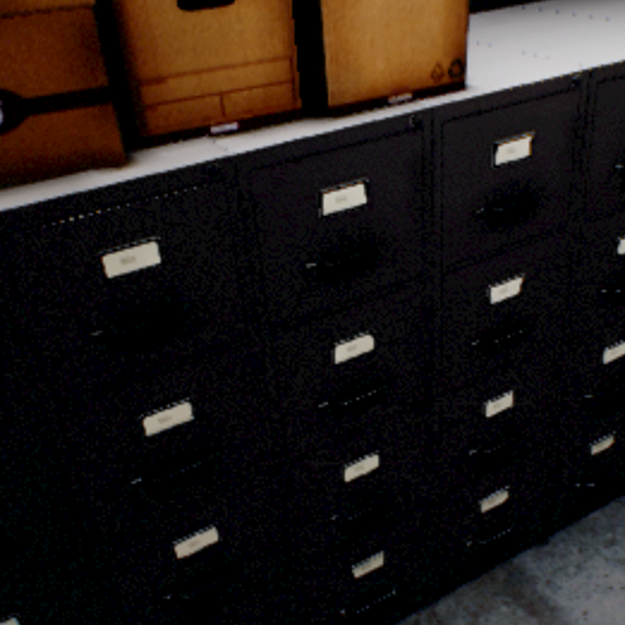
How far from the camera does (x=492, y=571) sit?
2125 millimetres

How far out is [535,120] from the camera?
1529 mm

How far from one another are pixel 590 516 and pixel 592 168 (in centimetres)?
113

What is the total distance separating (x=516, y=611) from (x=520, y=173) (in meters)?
1.17

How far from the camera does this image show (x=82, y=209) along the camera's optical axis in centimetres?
116

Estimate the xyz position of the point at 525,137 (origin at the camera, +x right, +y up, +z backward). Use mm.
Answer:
(426, 350, -1529)

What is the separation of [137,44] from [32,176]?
0.26 m

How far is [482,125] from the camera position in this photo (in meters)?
1.47

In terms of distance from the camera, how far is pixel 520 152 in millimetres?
1541

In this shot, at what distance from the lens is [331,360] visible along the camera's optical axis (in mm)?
1521

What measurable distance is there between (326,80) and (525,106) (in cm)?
42

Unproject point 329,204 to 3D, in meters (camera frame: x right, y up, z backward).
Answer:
(0.03, 0.19, -1.37)

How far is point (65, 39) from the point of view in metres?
1.13

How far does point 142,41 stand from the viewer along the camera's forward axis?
1232mm

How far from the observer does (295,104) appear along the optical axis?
54.0 inches

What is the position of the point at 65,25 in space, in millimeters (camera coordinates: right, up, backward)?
(-352, 412, -1125)

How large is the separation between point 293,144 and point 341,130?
0.09m

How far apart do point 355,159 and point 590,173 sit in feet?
2.03
